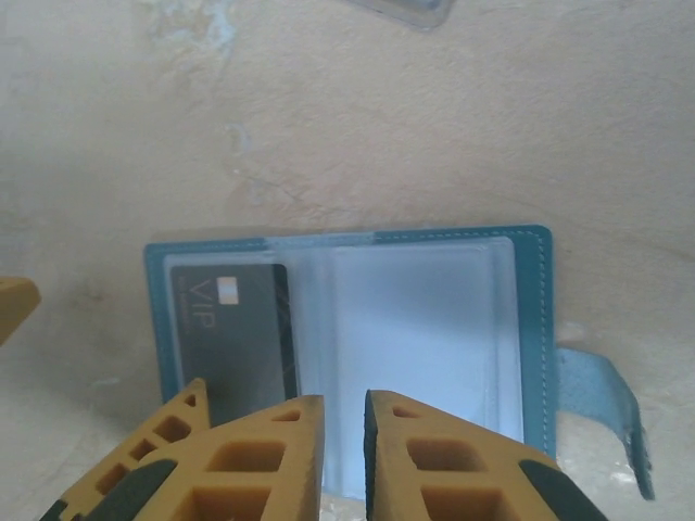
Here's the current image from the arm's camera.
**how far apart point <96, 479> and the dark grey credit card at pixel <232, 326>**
roughly 6.8cm

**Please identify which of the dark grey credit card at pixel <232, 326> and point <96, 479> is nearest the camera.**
point <96, 479>

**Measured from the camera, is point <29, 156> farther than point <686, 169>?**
yes

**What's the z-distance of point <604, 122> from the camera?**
roughly 13.3cm

